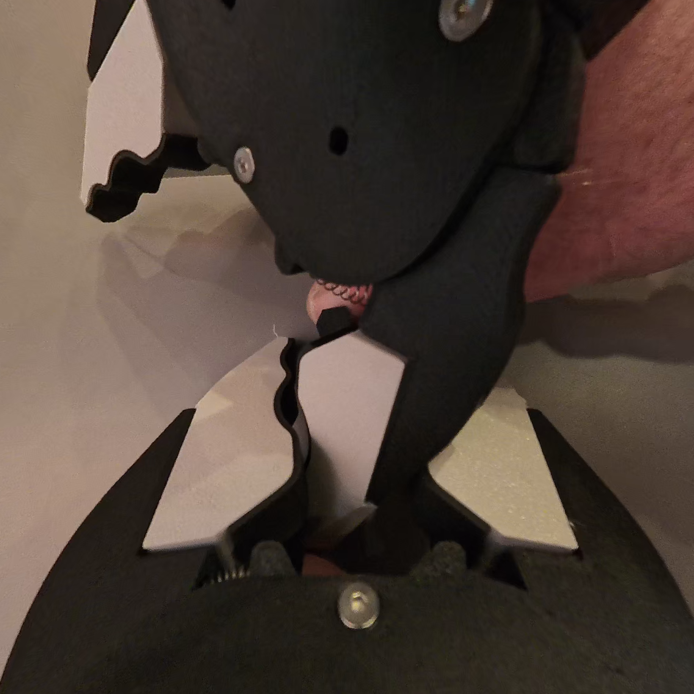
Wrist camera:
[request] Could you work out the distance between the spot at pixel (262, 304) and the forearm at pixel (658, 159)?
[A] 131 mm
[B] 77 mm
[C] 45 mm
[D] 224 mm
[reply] [A]
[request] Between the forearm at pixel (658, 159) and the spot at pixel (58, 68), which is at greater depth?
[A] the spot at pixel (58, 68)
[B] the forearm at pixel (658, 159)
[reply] [A]
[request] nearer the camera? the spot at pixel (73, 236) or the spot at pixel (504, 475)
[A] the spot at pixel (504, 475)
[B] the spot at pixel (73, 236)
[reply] [A]
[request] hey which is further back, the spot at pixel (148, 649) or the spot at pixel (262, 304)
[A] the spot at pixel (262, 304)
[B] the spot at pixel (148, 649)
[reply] [A]
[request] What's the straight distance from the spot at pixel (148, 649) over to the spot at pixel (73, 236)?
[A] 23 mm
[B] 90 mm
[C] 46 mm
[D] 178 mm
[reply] [D]
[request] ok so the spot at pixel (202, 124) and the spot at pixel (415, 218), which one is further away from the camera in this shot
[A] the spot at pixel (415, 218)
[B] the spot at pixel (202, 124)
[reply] [B]
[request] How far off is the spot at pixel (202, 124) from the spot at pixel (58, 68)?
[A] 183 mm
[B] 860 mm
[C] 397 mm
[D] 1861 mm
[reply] [A]
